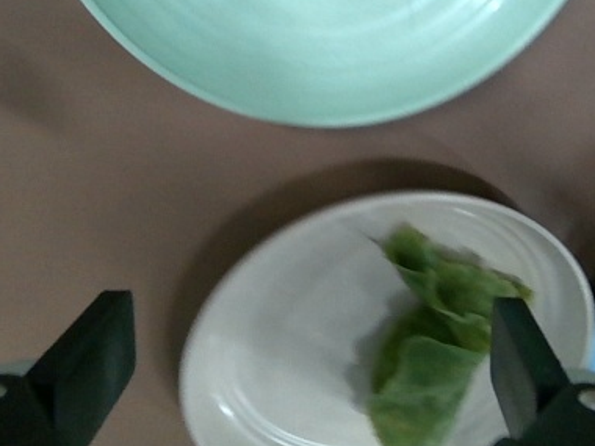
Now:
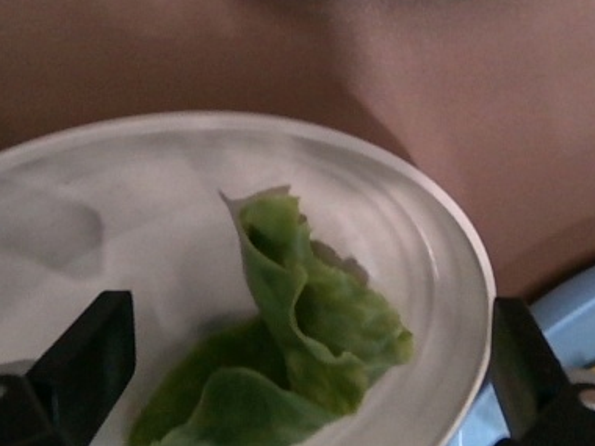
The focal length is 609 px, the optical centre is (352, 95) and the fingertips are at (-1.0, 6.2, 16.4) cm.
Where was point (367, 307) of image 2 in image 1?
[485, 282]
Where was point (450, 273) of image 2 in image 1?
[538, 246]
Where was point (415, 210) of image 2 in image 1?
[499, 218]
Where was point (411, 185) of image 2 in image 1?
[486, 209]
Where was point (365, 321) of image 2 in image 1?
[487, 291]
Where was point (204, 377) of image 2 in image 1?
[397, 346]
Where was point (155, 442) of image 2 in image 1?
[383, 390]
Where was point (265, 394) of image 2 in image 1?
[436, 349]
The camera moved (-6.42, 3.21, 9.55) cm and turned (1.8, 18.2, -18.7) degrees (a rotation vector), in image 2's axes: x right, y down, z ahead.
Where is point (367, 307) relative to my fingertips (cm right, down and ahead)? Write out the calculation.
In image 1: (485, 282)
Lens distortion: small
Corrected for the turn = (485, 282) rotated by (-1.8, -18.2, 18.7) degrees = (222, 304)
Shift in x = 222 - 367 = -145 px
Pixels from centre = 222 - 352 = -130 px
Depth = (focal length * move right - pixels from centre * move ahead) / shift = (609 * (-6.42) - (-130) * 9.55) / (-145) = (-3909.78 - (-1241.5)) / (-145) = -2668.28 / (-145) = 18.4 cm
Right of the camera = (x - centre x) * depth / focal length = (367 - 352) * 18.4 / 609 = 0.5 cm
Down from the camera = (y - centre y) * depth / focal length = (307 - 95) * 18.4 / 609 = 6.4 cm
From the fingertips = (right, down, depth) - fingertips = (0.5, 6.4, 18.4) - (-1.0, 6.2, 16.4) = (1.5, 0.2, 2.0) cm
Between the fingers? no
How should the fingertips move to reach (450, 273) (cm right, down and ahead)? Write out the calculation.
In image 1: (538, 246)
Lens distortion: small
Corrected for the turn = (538, 246) rotated by (-1.8, -18.2, 18.7) degrees = (284, 281)
Shift in x = 284 - 450 = -166 px
Pixels from centre = 284 - 352 = -68 px
Depth = (focal length * move right - pixels from centre * move ahead) / shift = (609 * (-6.42) - (-68) * 9.55) / (-166) = (-3909.78 - (-649.4)) / (-166) = -3260.38 / (-166) = 19.6 cm
Right of the camera = (x - centre x) * depth / focal length = (450 - 352) * 19.6 / 609 = 3.2 cm
Down from the camera = (y - centre y) * depth / focal length = (273 - 95) * 19.6 / 609 = 5.7 cm
From the fingertips = (right, down, depth) - fingertips = (3.2, 5.7, 19.6) - (-1.0, 6.2, 16.4) = (4.2, -0.5, 3.2) cm
Between the fingers? no
